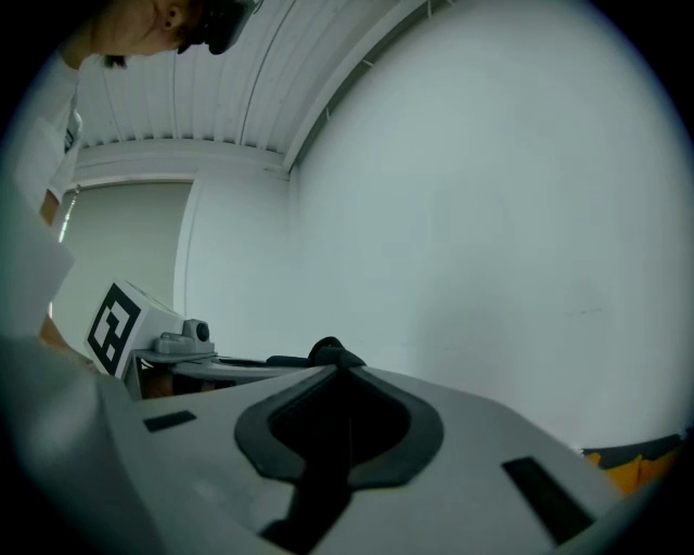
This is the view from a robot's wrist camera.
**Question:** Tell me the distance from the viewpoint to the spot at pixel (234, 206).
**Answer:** 117.7 centimeters.

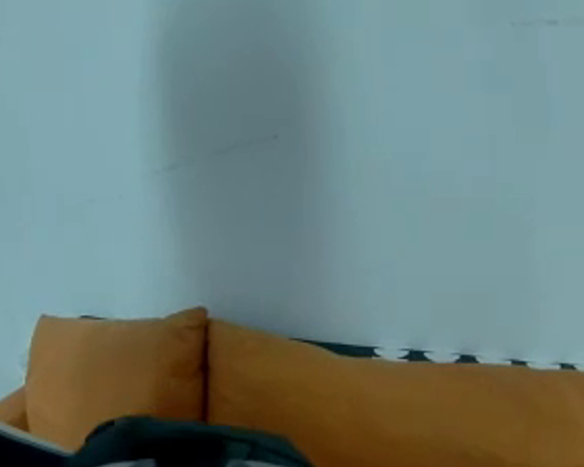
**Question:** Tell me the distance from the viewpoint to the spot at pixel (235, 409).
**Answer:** 32.8 centimeters.

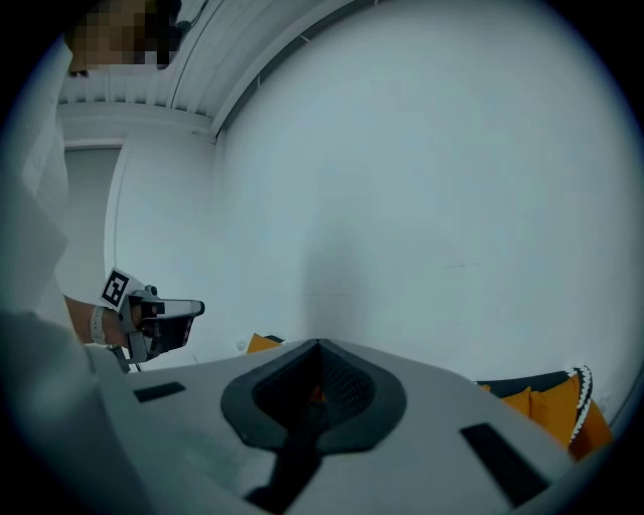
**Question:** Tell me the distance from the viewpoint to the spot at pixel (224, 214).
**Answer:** 111.4 centimeters.

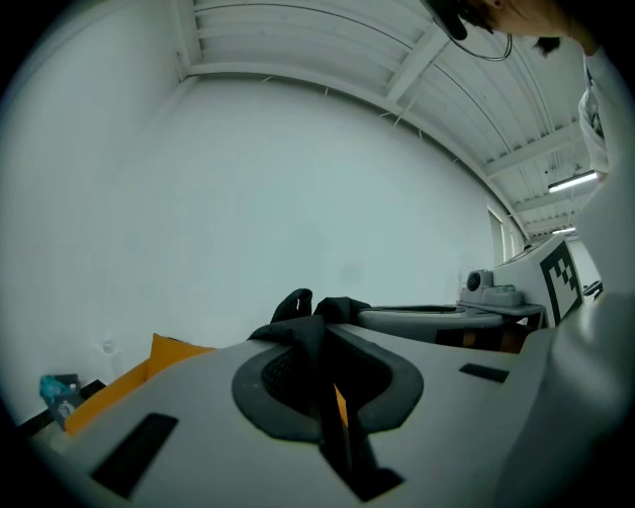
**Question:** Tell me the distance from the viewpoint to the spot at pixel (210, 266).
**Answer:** 67.0 centimeters.

